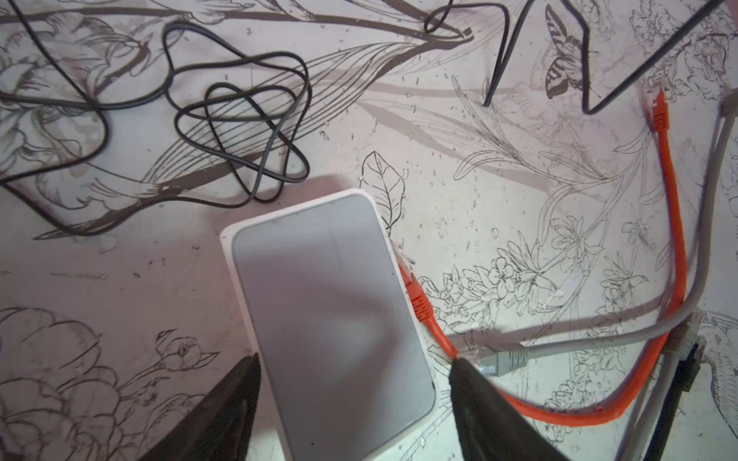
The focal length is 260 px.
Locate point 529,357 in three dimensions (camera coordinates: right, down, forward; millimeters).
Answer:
(108, 76, 158)

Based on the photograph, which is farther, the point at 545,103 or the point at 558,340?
the point at 545,103

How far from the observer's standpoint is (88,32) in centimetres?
12.2

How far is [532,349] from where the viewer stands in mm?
160

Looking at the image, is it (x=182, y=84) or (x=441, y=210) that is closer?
(x=182, y=84)

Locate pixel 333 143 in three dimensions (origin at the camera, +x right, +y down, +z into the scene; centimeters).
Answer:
(-1.2, -4.3, 14.7)

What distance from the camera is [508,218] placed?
17.5 cm

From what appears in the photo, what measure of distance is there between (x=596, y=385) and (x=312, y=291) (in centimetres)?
20.4

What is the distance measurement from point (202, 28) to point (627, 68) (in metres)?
0.36

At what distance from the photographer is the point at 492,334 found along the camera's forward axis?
0.16m

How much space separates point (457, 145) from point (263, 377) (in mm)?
165

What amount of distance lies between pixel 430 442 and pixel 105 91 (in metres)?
0.23

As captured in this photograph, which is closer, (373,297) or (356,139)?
(373,297)

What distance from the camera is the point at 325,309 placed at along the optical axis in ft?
0.37

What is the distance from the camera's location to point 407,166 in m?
0.16

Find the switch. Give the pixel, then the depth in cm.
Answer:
(319,287), 11.4 cm

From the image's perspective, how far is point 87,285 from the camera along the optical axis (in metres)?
0.11

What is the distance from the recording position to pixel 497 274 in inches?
6.50
